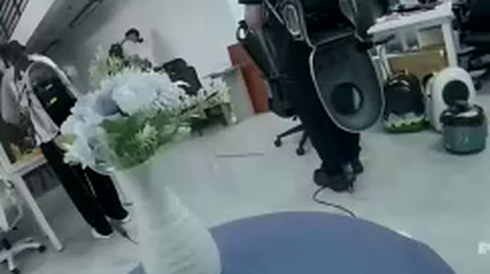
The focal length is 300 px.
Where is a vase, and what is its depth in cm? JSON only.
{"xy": [178, 248], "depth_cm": 35.6}
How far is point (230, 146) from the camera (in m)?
3.101
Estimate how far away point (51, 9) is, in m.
4.020
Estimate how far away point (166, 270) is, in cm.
35.6
